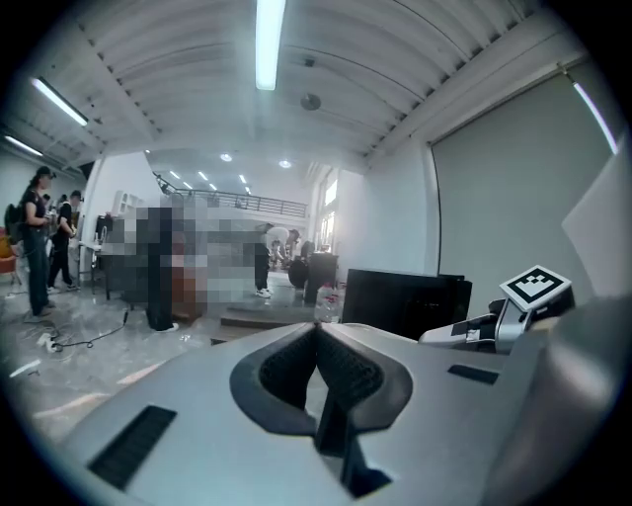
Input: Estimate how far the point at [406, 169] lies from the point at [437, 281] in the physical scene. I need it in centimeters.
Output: 211.0 cm
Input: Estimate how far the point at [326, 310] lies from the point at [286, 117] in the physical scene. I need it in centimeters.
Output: 312.9 cm
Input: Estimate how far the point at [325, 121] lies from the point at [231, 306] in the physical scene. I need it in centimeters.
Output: 349.5 cm
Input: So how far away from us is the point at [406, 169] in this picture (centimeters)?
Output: 187.1 cm
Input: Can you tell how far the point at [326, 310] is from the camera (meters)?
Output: 2.073 m
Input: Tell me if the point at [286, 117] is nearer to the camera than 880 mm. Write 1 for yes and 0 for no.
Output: 0
